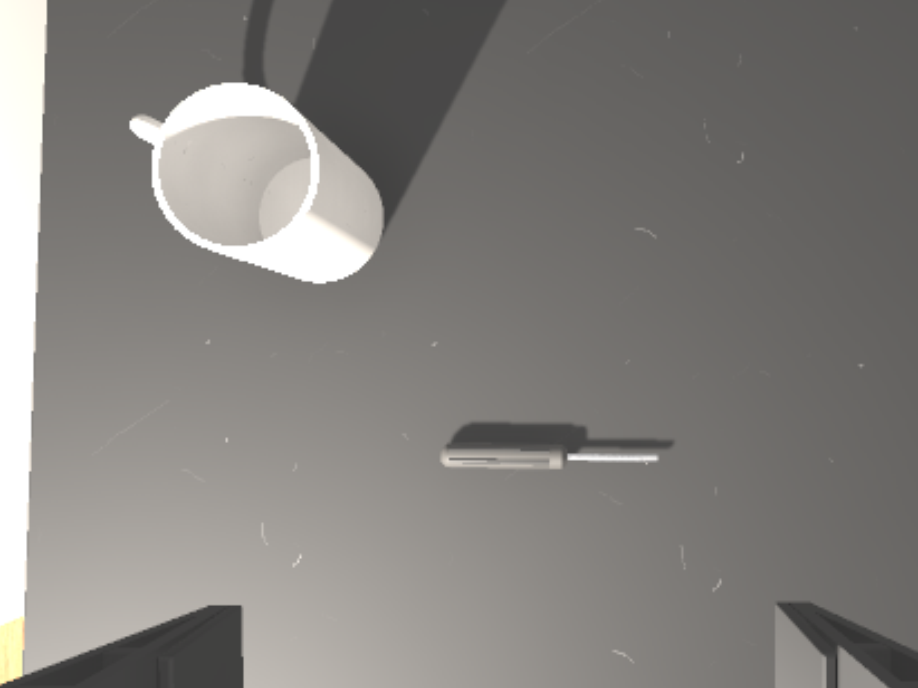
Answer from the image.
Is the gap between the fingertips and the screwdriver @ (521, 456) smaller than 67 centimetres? Yes
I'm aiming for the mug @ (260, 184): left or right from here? Left, that's it.
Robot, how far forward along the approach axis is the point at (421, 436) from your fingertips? About 31.0 centimetres along the axis.
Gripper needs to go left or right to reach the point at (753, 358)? Right for the point at (753, 358).
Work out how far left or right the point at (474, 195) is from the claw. About 3.9 centimetres to the left, I think.
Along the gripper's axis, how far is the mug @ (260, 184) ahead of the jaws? Approx. 30.0 centimetres.
